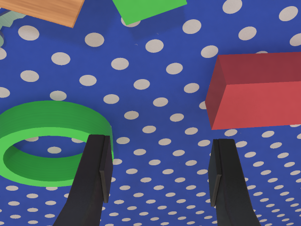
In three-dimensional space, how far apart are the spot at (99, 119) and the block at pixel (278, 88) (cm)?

13.8

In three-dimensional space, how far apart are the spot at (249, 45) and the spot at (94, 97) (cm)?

12.0

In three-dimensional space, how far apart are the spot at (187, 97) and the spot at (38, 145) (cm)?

13.9

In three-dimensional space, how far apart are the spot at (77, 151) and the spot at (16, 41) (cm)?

13.9

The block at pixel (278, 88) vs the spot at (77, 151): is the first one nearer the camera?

Yep

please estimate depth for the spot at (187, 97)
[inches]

11.8

